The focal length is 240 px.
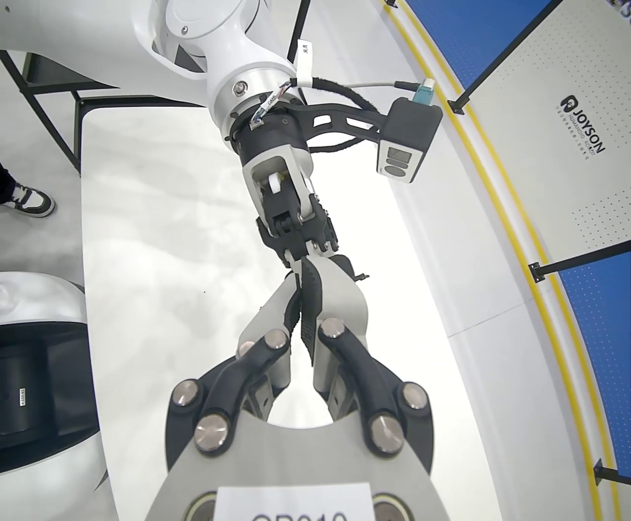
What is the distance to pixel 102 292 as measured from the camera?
32.5 cm

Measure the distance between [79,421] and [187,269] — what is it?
1.313ft

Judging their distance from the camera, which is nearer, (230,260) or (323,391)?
(323,391)

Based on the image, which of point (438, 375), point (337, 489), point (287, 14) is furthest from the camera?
point (287, 14)

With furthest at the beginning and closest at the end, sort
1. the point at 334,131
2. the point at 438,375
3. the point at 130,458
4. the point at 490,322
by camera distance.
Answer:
1. the point at 490,322
2. the point at 438,375
3. the point at 130,458
4. the point at 334,131

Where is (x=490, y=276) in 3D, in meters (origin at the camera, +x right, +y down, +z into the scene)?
(1.156, 0.090, 1.432)

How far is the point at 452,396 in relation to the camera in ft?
1.43

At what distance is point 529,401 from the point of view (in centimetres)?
127.9

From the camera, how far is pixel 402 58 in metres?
1.84

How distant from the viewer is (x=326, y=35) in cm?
162.2

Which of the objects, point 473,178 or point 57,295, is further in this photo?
point 473,178

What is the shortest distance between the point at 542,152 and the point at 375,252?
1.82 m

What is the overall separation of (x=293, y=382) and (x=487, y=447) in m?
1.41

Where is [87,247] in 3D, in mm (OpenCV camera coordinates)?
(-311, -20, 337)

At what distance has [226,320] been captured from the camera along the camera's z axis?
36.5 centimetres

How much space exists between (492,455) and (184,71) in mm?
1795

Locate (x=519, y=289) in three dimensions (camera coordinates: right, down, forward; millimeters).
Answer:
(1406, 183, 1486)

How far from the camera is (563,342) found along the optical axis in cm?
146.8

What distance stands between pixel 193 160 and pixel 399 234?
1.417ft

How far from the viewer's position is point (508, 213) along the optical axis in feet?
5.37

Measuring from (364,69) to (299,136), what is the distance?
197.4 centimetres

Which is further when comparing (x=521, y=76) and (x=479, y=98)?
(x=479, y=98)

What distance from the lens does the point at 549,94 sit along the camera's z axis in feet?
4.14
